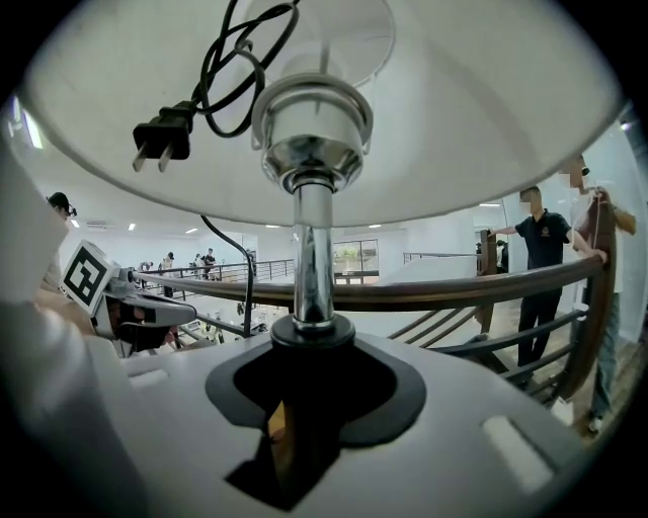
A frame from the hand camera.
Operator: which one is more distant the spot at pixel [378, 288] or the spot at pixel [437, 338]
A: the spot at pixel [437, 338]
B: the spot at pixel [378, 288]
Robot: A
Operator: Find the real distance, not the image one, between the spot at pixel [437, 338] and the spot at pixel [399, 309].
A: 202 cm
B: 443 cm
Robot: A
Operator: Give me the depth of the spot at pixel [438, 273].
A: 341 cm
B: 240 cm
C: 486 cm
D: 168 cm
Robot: D
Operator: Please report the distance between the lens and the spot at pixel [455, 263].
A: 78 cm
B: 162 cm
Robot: B
